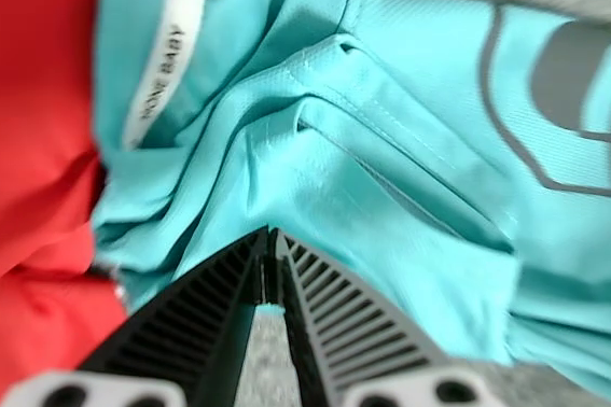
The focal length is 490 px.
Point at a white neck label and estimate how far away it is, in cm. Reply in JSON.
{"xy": [180, 23], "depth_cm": 15.1}
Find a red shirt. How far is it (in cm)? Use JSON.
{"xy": [27, 311], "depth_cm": 17.5}
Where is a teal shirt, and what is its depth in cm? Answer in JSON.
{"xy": [441, 141], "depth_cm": 17.1}
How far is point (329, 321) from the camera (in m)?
0.094
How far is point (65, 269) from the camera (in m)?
0.176
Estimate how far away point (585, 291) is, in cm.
18.9
